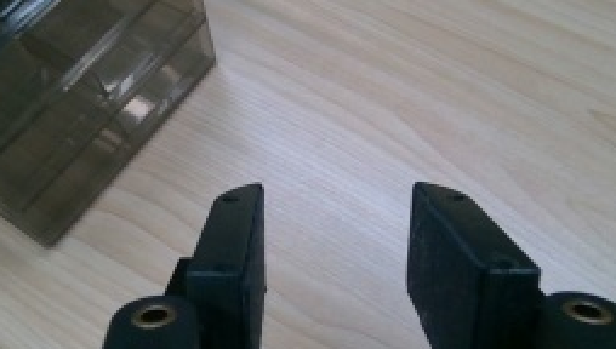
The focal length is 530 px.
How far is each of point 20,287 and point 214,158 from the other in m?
0.109

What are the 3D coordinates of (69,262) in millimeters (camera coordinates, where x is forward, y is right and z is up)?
(244, -113, -42)

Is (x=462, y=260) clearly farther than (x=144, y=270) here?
No

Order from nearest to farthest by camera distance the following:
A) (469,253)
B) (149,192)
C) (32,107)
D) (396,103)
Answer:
1. (469,253)
2. (32,107)
3. (149,192)
4. (396,103)

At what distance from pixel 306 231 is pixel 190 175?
0.066 m

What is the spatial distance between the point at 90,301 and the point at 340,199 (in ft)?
0.412

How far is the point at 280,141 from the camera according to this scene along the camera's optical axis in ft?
0.898

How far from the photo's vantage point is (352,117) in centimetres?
28.0

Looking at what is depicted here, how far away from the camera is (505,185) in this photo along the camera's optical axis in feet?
0.857

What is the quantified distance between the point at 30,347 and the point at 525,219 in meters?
0.234

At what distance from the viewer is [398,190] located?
10.26 inches

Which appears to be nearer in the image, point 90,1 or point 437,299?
point 437,299

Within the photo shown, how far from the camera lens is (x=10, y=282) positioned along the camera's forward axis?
0.240 m

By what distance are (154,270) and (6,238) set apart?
0.076m

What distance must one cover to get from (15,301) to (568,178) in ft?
0.886

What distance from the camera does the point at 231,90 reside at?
0.947 ft

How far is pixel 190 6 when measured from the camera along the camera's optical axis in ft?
0.824

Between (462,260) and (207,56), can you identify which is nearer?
(462,260)

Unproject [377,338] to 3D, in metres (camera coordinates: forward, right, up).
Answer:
(0.228, 0.030, -0.071)

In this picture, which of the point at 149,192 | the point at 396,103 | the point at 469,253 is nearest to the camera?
the point at 469,253

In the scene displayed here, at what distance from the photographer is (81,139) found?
0.747 feet

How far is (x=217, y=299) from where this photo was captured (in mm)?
72

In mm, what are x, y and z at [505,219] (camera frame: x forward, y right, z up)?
(253, 94, -22)
